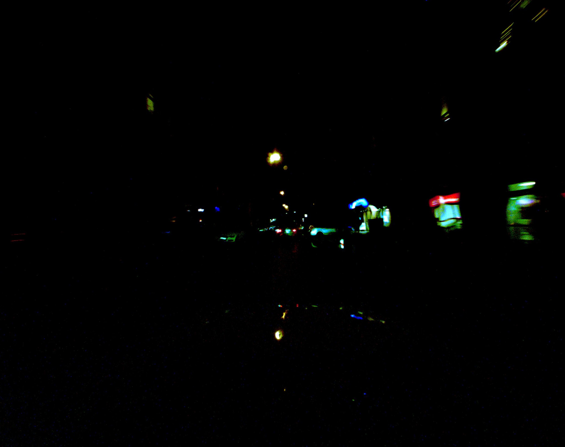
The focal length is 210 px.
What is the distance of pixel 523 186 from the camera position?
974cm

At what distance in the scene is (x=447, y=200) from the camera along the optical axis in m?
14.3

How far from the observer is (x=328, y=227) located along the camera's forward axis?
21.7 metres

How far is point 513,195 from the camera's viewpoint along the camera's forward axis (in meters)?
10.1

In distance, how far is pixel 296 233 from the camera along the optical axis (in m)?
21.0

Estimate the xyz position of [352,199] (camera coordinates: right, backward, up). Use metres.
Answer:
(13.14, -41.84, 4.39)

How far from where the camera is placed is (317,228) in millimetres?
21718

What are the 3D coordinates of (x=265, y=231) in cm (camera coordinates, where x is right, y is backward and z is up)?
(-407, -4118, -169)

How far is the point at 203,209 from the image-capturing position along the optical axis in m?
21.3

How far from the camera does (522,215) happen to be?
1001 centimetres

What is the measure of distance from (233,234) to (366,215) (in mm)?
17263

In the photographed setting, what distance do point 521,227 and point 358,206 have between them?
22355 mm

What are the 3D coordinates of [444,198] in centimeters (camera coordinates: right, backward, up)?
(1084, -1450, 164)

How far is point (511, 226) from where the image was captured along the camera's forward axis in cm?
1020
